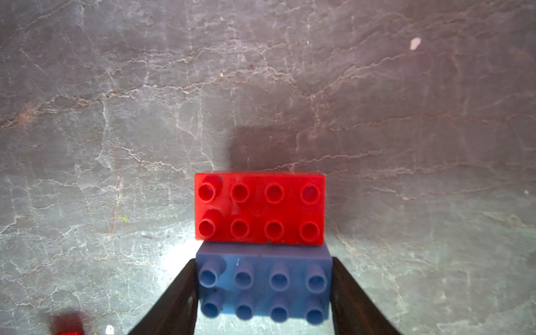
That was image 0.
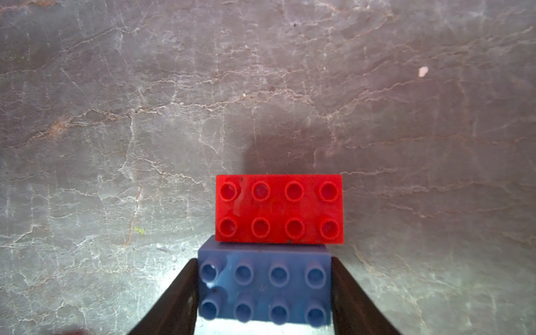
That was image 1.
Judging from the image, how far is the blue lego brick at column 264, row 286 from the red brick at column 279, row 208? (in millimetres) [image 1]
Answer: 33
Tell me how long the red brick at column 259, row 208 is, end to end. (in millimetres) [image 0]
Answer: 63
